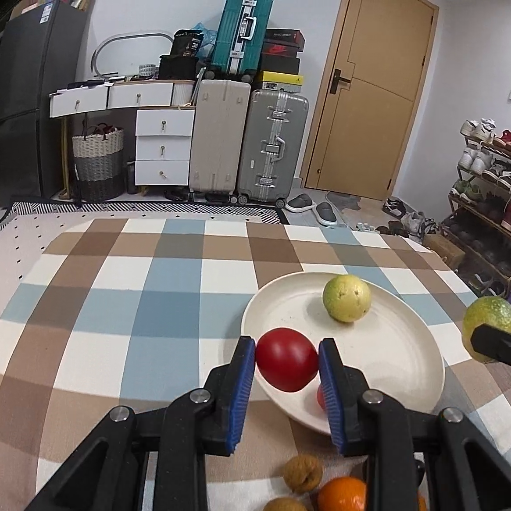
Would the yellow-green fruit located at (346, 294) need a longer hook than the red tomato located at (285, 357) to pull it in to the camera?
Yes

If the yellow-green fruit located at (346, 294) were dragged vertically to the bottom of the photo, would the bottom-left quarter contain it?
No

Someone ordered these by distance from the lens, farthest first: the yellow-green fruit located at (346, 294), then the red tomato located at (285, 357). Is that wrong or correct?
Correct

